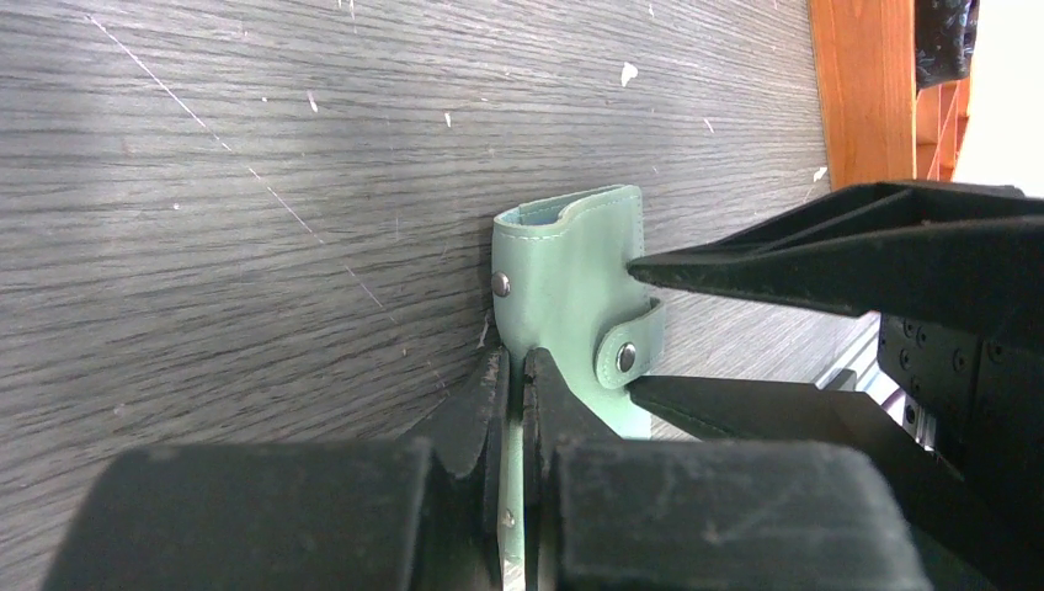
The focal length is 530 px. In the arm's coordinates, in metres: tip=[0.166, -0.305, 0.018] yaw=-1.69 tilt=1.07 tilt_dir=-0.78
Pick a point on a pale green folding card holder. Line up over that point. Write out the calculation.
Pale green folding card holder: pixel (574, 308)
Going straight down, the gripper lands at: (498, 359)
Offset right in the picture ≈ 0.015 m
Offset up in the picture ≈ 0.014 m
Picture right, in the arm's axes = (cos(yaw), sin(yaw)) = (cos(-1.69), sin(-1.69)) = (-0.119, -0.993)
Picture up, in the arm's axes = (-sin(yaw), cos(yaw)) = (0.993, -0.119)
Move = offset right × picture right + offset up × picture up = 0.015 × (-0.119, -0.993) + 0.014 × (0.993, -0.119) = (0.012, -0.017) m
Target = tip + move = (0.166, -0.305) + (0.012, -0.017) = (0.178, -0.322) m
Distance to move = √(0.012² + (-0.017)²) = 0.021 m
Lined up before moving (within 0.02 m)? 0.021 ≥ 0.02, so no
